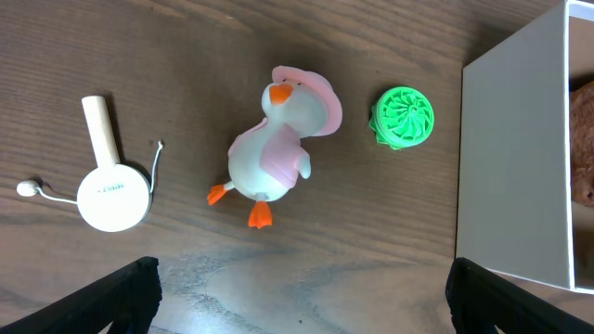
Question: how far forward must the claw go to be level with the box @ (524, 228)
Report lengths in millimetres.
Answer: Approx. 90mm.

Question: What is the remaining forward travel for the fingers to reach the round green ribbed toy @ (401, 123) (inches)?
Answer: Approx. 7in.

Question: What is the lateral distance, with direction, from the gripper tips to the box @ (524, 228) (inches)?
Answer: 6in right.

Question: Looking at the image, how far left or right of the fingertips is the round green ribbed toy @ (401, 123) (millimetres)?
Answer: 85mm right.

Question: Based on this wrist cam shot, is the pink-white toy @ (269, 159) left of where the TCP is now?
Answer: Yep.

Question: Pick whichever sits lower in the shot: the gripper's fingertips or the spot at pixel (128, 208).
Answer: The gripper's fingertips.

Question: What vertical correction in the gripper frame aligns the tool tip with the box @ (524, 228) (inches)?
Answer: 2in down.

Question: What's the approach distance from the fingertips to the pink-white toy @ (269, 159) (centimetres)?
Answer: Approx. 12cm.

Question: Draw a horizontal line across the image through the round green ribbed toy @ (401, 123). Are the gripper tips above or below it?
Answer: Below.

